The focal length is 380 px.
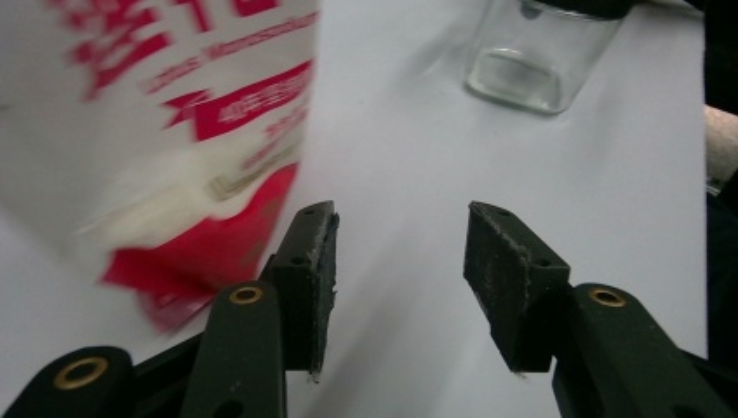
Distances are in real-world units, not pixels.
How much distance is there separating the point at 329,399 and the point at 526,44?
22.3 centimetres

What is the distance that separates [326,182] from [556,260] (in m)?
0.138

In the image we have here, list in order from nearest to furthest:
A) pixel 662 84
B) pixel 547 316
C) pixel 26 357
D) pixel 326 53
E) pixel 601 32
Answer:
pixel 547 316 < pixel 26 357 < pixel 601 32 < pixel 326 53 < pixel 662 84

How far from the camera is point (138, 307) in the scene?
0.481 ft

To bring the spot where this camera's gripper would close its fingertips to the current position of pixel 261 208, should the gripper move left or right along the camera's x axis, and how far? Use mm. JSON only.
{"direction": "left", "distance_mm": 48}

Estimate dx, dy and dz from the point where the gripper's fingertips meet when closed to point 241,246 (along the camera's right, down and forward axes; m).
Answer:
(-0.053, 0.005, 0.013)

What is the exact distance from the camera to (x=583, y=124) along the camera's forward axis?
25.2 cm

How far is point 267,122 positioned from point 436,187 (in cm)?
11.1

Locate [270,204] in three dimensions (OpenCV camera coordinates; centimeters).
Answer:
(-3.6, -0.2, 14.0)

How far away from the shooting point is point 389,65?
269 millimetres

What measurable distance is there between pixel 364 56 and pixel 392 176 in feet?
0.382

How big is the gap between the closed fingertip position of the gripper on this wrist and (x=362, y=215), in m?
0.075

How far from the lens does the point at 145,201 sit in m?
0.097

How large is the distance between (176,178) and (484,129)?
0.189 m

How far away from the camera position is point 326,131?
220 mm

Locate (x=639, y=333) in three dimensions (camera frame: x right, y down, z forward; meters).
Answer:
(0.044, 0.020, 0.060)

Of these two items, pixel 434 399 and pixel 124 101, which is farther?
pixel 434 399

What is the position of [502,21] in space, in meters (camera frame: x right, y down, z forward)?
(0.080, -0.112, 0.224)

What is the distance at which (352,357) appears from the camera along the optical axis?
0.147 m

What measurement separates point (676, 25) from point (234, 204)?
0.451 meters

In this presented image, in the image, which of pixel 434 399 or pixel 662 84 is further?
pixel 662 84

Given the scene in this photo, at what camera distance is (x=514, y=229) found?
0.087 metres

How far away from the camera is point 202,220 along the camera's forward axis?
10.9cm

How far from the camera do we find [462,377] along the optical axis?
147mm

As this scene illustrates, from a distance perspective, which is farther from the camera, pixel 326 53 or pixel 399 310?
pixel 326 53

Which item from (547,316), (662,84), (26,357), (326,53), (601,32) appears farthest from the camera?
(662,84)

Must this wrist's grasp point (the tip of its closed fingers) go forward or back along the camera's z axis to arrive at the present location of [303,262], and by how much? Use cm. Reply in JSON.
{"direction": "back", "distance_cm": 3.8}
